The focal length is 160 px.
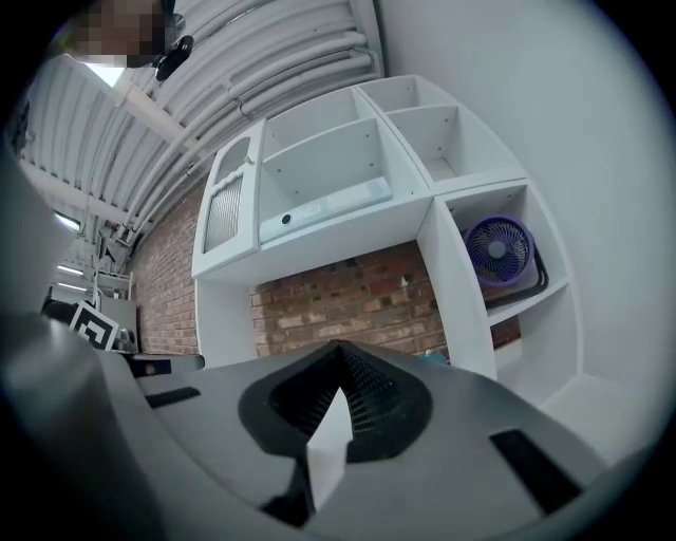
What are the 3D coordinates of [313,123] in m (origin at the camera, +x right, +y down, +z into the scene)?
(-0.115, -0.668, 0.601)

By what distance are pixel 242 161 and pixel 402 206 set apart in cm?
59.5

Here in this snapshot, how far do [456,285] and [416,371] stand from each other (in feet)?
1.02

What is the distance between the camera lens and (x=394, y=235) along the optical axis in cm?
44.4

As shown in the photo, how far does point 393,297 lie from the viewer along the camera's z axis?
1.855 ft

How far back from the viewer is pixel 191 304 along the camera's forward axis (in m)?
0.90

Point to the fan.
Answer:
(499, 252)

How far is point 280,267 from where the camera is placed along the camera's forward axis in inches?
20.27

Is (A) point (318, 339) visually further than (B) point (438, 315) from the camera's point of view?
Yes

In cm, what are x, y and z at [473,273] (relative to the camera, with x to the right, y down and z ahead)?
(24.2, 1.6, 23.2)

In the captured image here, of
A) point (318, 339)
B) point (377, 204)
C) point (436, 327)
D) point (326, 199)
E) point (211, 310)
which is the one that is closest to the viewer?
point (377, 204)

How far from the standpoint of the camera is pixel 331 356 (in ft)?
0.29

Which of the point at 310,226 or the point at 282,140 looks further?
the point at 282,140

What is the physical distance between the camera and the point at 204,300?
436 mm

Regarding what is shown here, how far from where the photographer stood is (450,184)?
27.3 centimetres

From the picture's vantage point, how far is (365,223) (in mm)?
349

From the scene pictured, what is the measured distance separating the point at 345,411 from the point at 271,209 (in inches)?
27.88

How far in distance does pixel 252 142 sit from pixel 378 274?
73.1 cm
